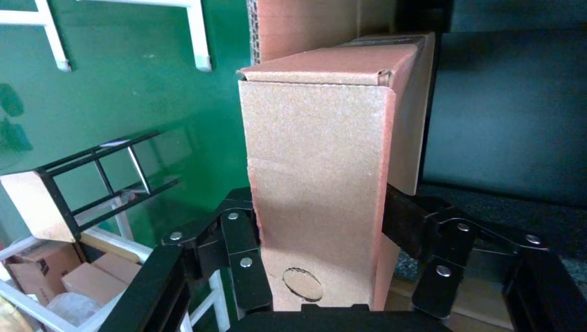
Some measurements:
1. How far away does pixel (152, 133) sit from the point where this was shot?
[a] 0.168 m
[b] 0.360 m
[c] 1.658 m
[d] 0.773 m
c
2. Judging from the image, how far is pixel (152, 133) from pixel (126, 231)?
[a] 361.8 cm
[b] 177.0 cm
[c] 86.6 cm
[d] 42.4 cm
c
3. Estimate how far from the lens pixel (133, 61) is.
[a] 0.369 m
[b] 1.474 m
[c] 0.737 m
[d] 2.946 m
b
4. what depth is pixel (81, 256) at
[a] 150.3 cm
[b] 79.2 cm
a
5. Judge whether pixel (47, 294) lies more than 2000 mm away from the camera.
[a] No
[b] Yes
a
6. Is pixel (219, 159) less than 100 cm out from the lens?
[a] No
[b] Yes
a
